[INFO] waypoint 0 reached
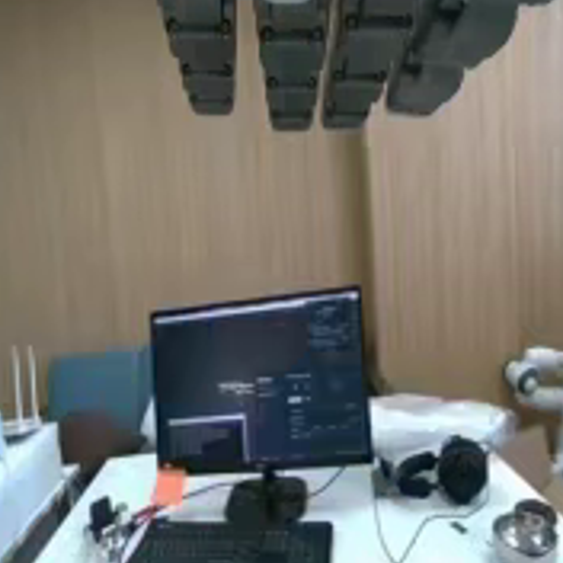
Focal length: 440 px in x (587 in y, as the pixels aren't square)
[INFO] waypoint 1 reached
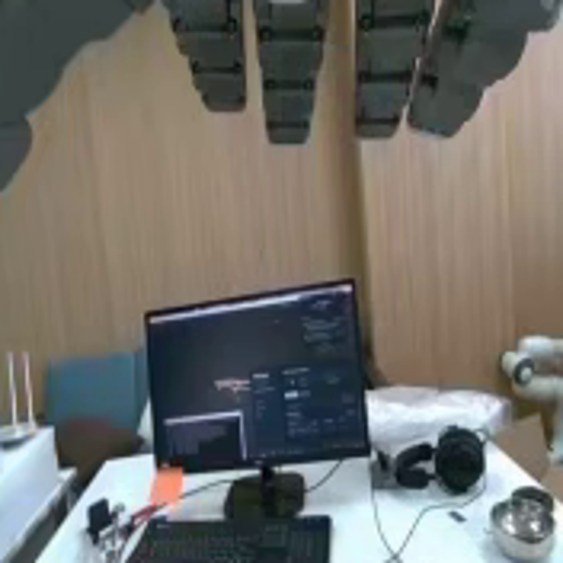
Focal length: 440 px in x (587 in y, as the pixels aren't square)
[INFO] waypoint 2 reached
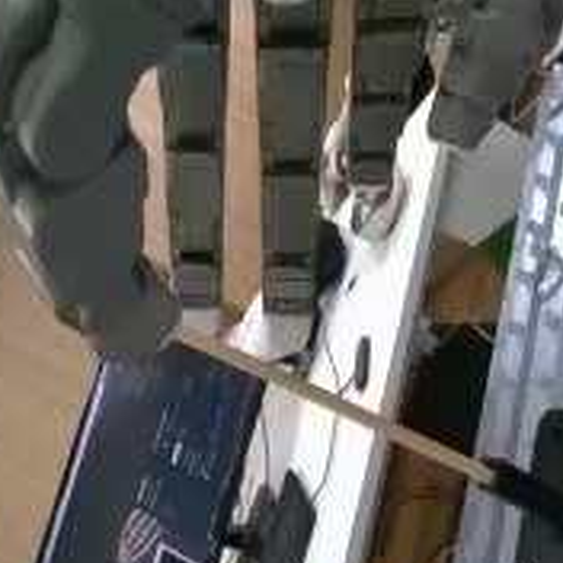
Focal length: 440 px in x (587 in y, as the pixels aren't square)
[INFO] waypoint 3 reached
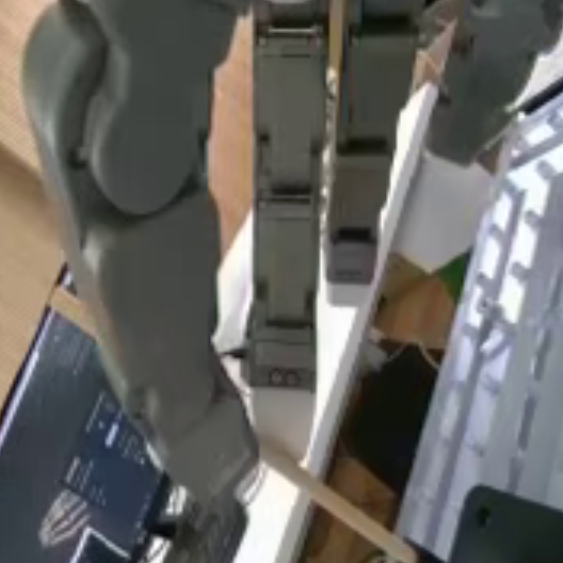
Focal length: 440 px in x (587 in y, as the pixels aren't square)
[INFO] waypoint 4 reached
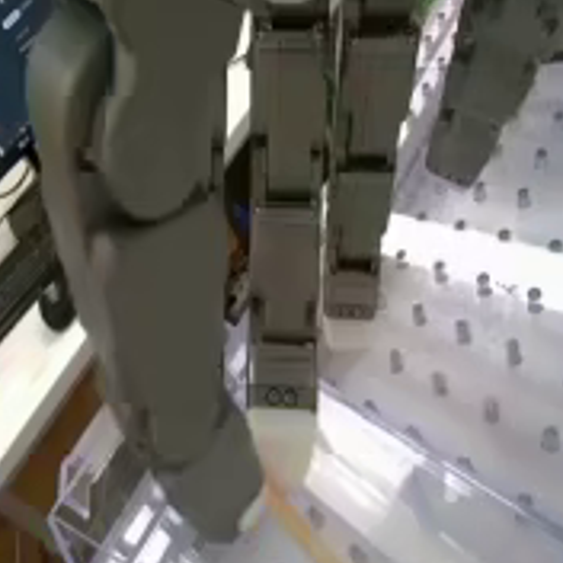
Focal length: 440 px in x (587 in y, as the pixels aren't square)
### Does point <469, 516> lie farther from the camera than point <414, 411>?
No.

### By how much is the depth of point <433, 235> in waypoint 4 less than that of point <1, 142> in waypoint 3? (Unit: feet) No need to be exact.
6

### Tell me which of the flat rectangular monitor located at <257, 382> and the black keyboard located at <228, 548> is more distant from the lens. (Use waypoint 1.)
flat rectangular monitor

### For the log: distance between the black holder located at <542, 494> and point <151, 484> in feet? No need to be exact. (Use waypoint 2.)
3

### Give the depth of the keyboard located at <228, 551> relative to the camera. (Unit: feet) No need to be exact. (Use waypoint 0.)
3

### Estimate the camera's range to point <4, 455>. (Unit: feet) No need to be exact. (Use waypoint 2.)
8

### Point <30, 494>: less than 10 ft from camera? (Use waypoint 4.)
Yes.

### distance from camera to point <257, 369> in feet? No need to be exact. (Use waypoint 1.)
4

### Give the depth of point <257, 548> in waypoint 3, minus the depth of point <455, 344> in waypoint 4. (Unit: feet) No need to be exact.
1

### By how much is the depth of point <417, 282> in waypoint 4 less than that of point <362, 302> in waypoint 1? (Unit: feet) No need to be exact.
8

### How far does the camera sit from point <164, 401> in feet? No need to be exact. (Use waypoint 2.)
3

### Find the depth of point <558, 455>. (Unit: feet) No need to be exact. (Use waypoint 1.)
9

